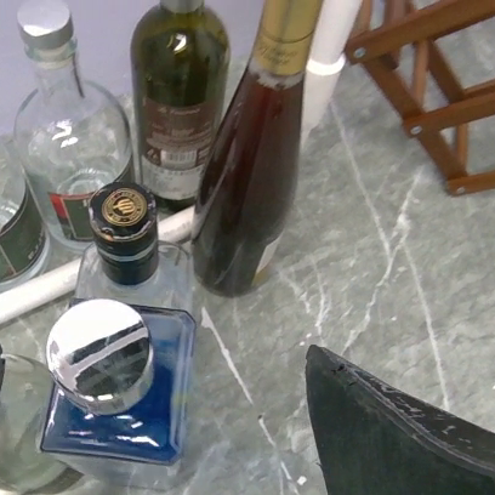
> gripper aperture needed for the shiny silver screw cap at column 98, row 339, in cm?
approximately 3.4cm
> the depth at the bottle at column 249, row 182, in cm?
approximately 35.1cm
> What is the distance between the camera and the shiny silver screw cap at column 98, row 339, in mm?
approximately 167mm
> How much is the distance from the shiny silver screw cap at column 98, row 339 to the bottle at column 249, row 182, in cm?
approximately 21.7cm
